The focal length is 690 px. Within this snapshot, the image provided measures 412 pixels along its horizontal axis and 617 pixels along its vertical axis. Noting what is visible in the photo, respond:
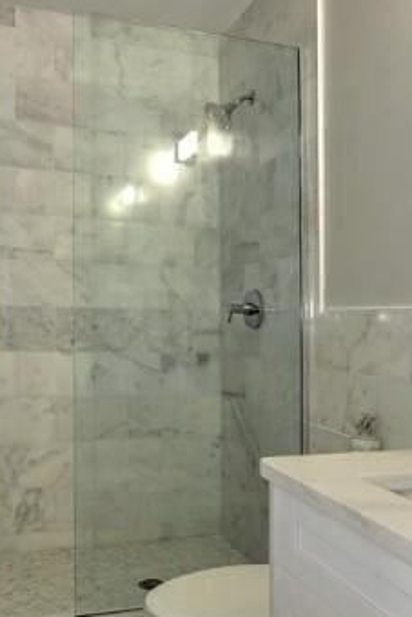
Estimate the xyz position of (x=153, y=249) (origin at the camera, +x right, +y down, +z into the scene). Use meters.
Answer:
(-0.19, -0.21, 2.47)

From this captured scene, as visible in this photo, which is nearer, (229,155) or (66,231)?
(229,155)

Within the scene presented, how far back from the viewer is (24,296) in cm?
310

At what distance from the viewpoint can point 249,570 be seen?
1.90 metres

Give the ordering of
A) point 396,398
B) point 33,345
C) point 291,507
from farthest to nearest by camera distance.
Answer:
1. point 33,345
2. point 396,398
3. point 291,507

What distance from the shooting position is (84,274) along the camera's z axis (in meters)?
2.49

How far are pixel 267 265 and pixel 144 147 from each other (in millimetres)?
614

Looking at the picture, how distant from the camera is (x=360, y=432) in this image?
2.03m

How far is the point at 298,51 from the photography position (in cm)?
245

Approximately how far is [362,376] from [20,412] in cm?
166

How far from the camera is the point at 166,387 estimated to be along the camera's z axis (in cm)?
249

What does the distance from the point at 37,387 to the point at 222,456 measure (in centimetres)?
99

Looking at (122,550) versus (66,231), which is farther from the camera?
(66,231)

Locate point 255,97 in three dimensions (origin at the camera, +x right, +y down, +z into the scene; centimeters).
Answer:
(18, -79, 254)

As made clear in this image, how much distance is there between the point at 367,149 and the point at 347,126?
153mm

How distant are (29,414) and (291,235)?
4.77 feet

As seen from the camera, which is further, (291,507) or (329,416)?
(329,416)

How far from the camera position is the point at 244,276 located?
8.41 ft

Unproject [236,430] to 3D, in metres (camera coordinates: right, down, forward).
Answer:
(0.12, 0.45, 2.60)

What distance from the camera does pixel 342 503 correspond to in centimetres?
101

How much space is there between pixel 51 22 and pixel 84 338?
5.17ft

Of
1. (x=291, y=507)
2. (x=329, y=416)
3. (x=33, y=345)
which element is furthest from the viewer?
(x=33, y=345)

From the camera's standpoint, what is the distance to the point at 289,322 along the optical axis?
2.48m
